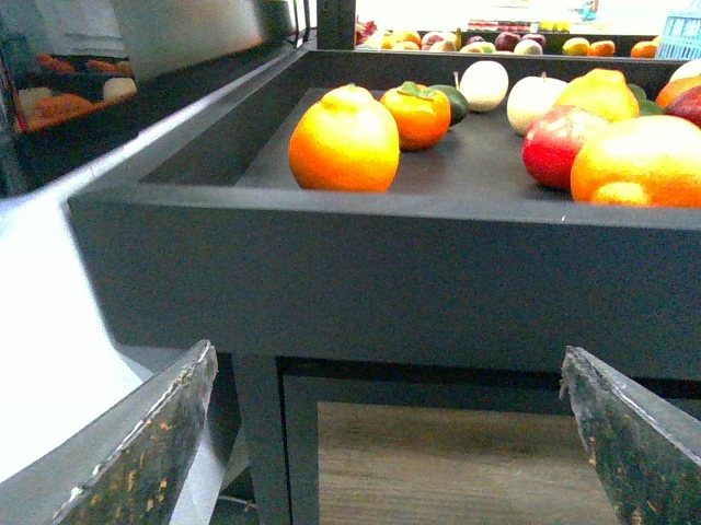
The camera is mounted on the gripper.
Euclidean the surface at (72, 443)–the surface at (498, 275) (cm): 17
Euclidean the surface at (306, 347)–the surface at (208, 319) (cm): 5
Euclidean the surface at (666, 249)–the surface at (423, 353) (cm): 12
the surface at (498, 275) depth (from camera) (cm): 20
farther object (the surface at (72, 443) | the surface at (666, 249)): surface at (666, 249)
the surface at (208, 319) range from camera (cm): 22
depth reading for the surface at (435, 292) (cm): 20
